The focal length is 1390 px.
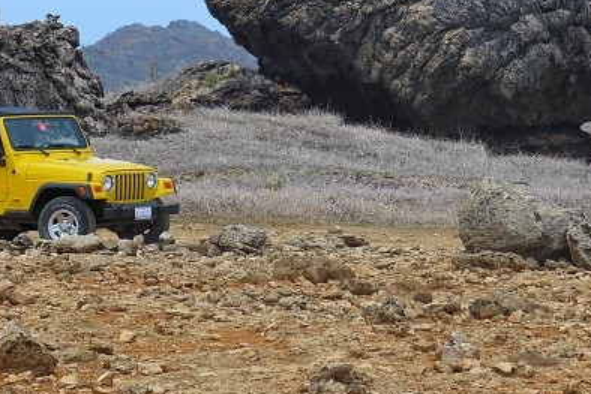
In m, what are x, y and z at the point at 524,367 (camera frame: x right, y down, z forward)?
(1.48, 1.11, 9.13)

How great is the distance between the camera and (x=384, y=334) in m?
10.4

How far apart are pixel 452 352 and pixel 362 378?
1023mm

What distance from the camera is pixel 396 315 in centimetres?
1084

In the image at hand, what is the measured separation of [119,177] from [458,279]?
4883mm

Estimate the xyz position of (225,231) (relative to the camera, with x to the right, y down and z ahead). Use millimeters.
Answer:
(-773, 383, 15389)

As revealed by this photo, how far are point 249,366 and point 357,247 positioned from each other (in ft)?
23.2

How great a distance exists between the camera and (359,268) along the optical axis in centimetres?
1394

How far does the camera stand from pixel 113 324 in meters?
10.7

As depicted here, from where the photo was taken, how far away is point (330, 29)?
3595 centimetres

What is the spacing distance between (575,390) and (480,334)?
2.09 meters

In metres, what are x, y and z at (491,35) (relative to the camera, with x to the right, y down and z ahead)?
(4.87, -4.04, 34.80)

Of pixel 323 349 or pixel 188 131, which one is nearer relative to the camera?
pixel 323 349

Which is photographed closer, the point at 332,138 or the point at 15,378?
the point at 15,378

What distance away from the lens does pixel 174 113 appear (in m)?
36.2

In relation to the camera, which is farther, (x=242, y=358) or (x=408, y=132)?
(x=408, y=132)

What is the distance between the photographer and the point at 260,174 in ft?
85.0

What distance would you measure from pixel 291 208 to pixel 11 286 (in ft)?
31.3

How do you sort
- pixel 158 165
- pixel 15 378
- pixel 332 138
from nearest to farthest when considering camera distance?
pixel 15 378
pixel 158 165
pixel 332 138

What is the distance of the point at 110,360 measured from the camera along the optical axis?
9099 mm

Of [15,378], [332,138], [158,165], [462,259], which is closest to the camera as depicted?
[15,378]

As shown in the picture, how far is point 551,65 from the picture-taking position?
3532 centimetres

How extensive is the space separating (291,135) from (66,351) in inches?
949
